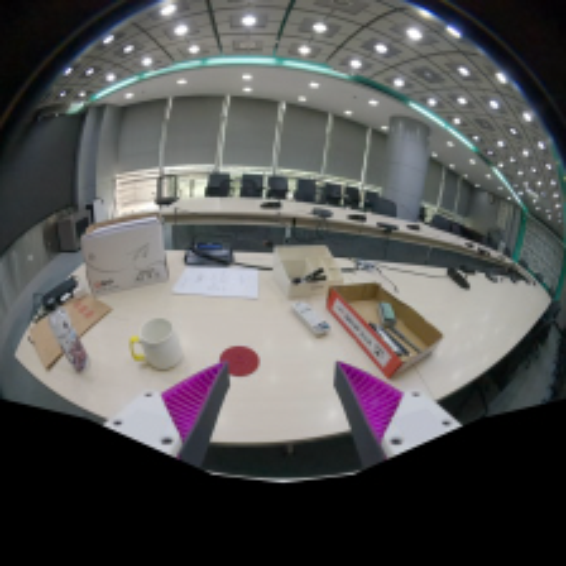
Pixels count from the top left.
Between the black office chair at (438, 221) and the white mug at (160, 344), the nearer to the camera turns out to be the white mug.
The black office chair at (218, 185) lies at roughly 3.995 metres from the camera.
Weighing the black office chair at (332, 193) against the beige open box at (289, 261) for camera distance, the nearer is the beige open box.
